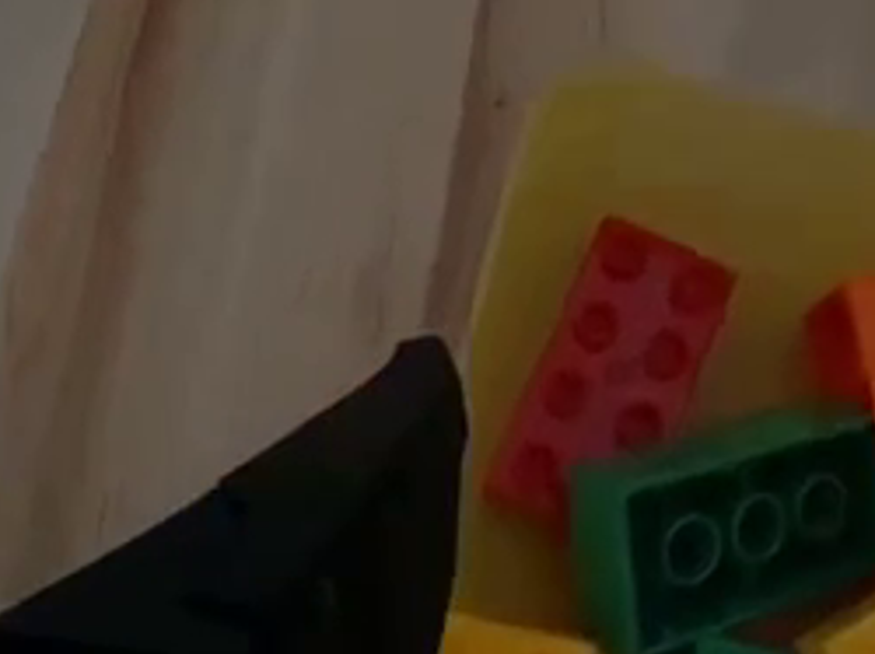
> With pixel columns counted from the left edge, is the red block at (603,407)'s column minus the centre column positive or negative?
positive
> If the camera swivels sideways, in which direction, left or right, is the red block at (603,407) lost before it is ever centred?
left
